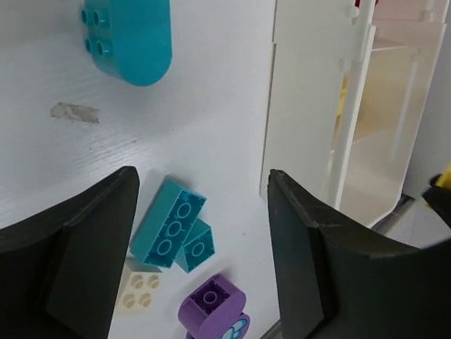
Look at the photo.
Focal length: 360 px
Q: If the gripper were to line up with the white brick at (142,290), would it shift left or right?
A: left
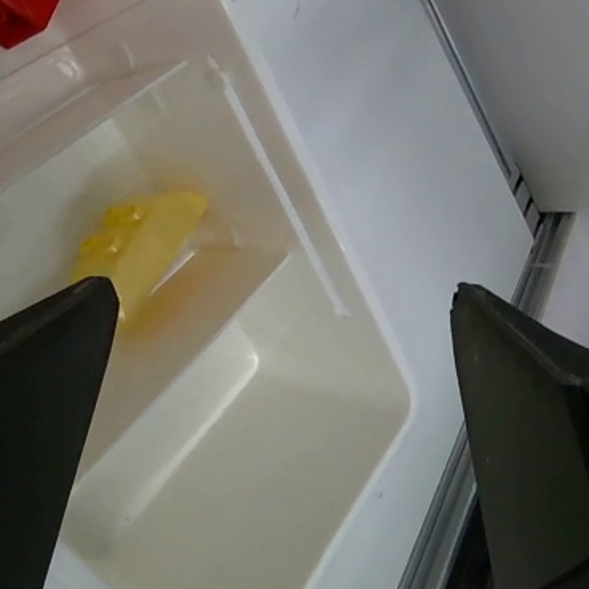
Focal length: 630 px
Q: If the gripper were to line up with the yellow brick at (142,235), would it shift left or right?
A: left
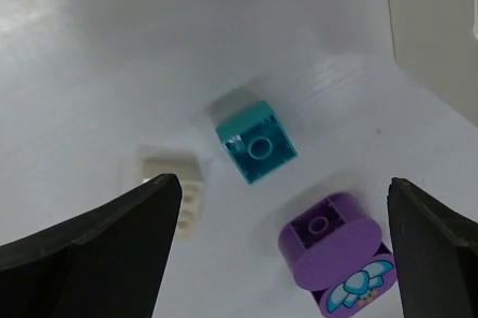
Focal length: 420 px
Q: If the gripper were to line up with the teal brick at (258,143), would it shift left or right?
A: left
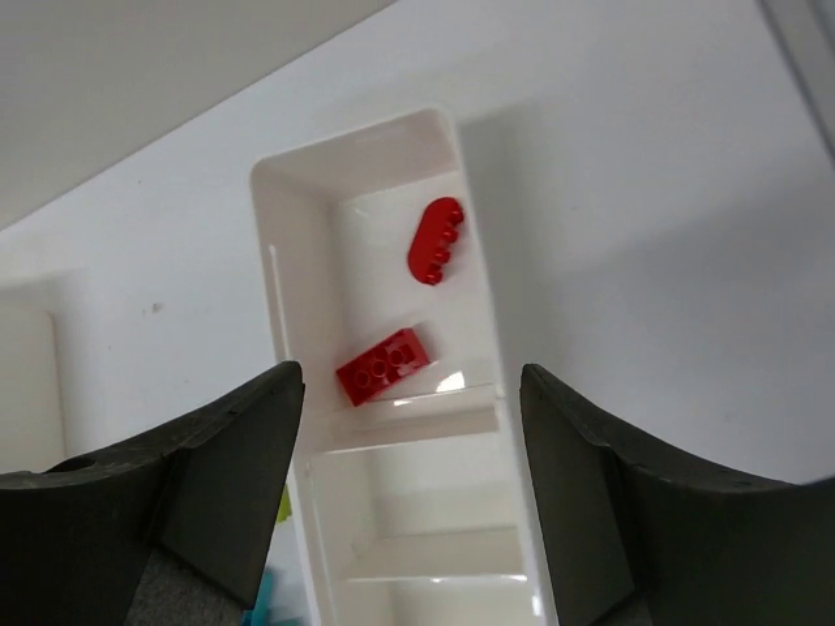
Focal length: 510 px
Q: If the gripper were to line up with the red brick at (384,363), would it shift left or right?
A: left
